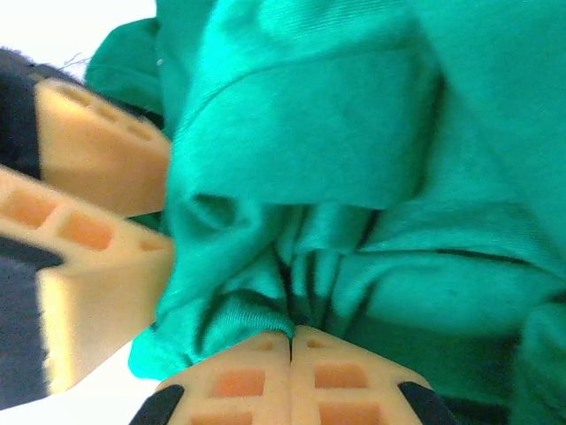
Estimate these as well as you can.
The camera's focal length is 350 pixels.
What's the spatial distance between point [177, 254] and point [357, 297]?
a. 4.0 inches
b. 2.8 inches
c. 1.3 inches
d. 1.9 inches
d
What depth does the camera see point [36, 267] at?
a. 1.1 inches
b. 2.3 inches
b
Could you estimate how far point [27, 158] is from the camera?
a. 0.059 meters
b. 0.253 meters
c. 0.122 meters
c
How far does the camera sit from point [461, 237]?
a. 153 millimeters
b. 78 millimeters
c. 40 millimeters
b
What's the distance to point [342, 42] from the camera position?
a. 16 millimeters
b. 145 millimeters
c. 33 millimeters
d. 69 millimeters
d
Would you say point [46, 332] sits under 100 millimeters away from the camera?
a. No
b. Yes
b
